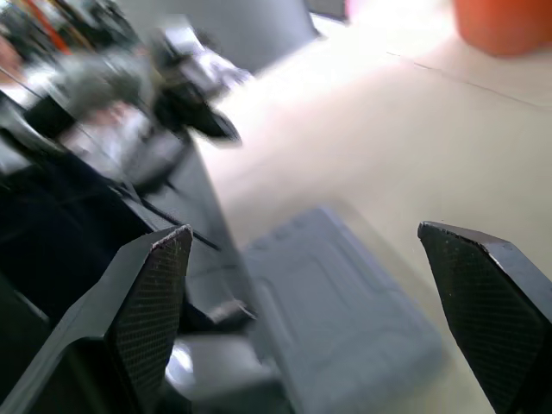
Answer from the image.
Operator: What distance separates pixel (47, 145) from the camera?
Robot: Close to 352 millimetres.
Operator: Q: distance between pixel (494, 399) and pixel (134, 82)?
Robot: Looks like 422 millimetres.
Operator: Pixel (503, 382) nearer to the lens than pixel (90, 95)? Answer yes or no.
Robot: Yes
Operator: Depth estimate for pixel (200, 101), please.
Robot: It's roughly 366 millimetres from the lens.
